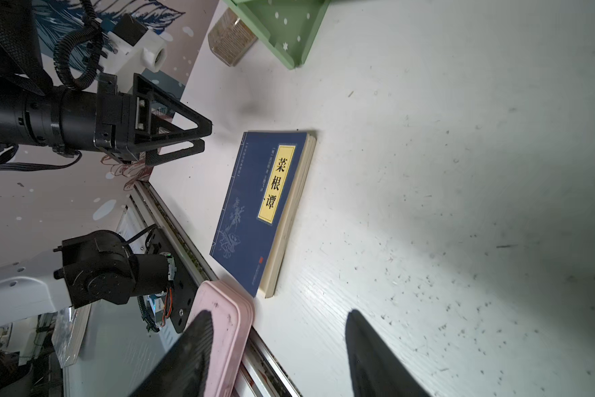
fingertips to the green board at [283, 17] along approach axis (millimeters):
275
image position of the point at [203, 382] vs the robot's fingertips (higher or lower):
lower
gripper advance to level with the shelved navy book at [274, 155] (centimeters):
21.9
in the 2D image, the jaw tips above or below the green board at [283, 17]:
below
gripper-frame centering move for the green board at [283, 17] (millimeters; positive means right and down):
(9, -139)
